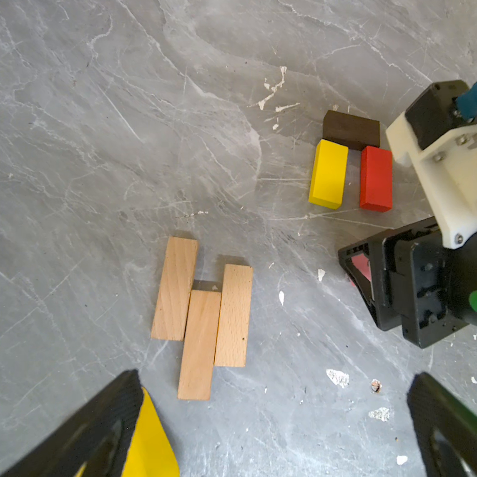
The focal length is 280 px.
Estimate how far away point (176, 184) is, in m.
0.26
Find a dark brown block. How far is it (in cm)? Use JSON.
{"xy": [350, 130], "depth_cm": 29.1}
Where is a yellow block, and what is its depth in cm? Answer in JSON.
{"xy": [327, 182], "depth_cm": 27.2}
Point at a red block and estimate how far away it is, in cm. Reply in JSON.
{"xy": [377, 158], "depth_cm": 29.0}
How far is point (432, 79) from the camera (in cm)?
35.4
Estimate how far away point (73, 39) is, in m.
0.27
